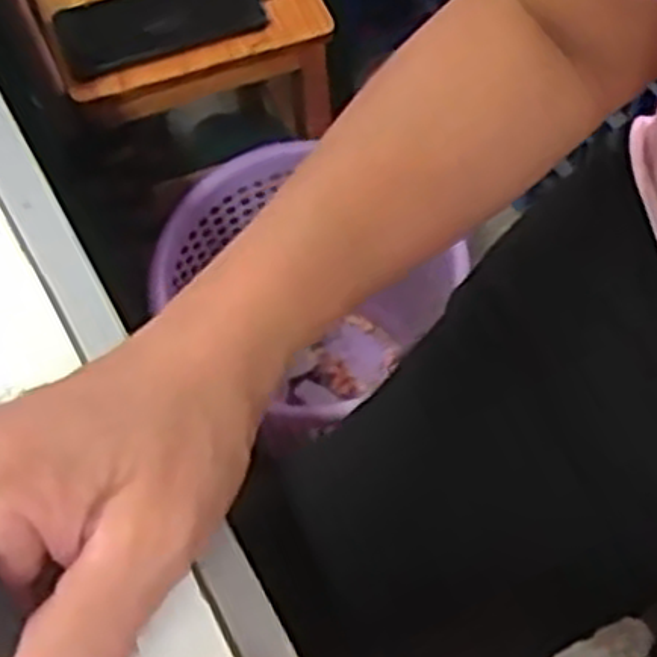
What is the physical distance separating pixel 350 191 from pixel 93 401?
0.109 metres

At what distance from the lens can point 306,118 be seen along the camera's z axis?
0.924 meters

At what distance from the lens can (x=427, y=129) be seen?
1.138 feet

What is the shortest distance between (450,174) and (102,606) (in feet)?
0.595

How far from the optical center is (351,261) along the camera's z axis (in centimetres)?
32.1

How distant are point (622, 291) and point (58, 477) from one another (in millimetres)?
294

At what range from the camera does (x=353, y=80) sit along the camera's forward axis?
4.356 feet

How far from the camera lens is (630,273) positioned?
457 millimetres

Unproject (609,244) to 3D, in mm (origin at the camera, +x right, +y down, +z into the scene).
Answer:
(132, -40, 462)

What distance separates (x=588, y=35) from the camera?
0.358 metres

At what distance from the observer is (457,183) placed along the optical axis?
35.2 cm

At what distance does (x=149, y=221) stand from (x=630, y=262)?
0.638 m

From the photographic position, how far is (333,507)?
1.522ft

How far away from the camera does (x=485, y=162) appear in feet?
1.183

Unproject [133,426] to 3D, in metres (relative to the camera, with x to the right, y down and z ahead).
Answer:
(-0.048, 0.023, 0.264)

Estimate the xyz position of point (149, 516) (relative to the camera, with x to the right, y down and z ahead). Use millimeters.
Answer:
(-42, 44, 254)
